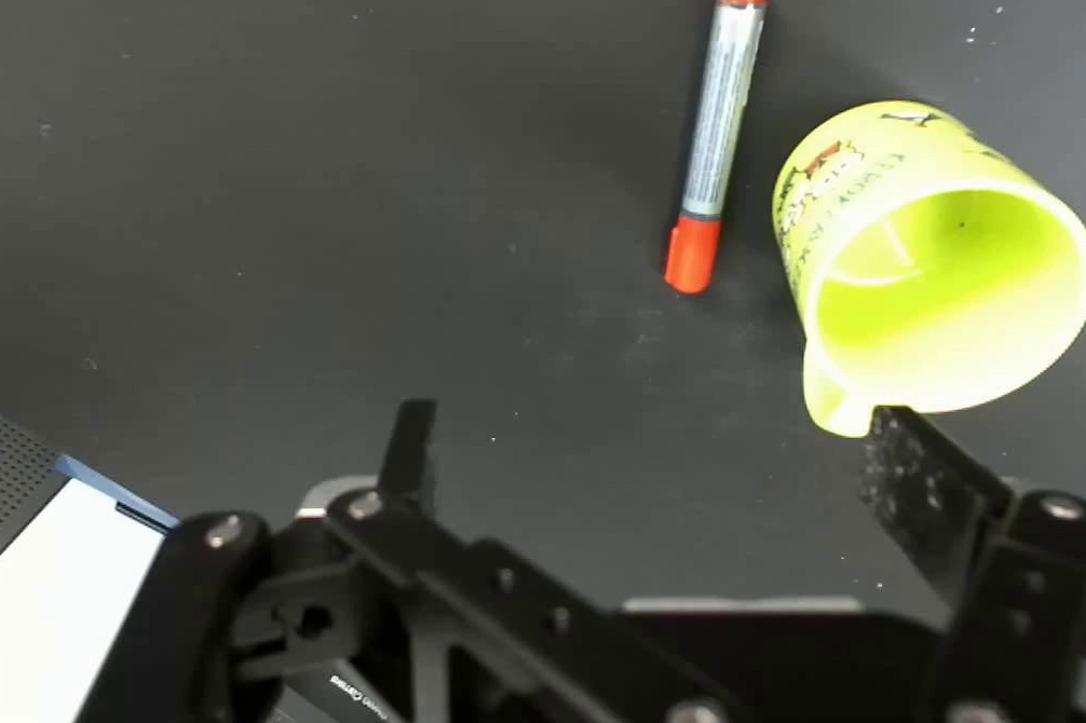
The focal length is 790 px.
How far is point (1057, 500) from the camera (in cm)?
11.7
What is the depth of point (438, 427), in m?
0.44
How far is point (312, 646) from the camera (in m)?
0.11
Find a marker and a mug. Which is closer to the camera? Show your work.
Marker: pixel (742, 1), depth ≈ 29.1 cm
Mug: pixel (938, 255), depth ≈ 33.2 cm
Compare the depths: 29.1 < 33.2
Answer: marker
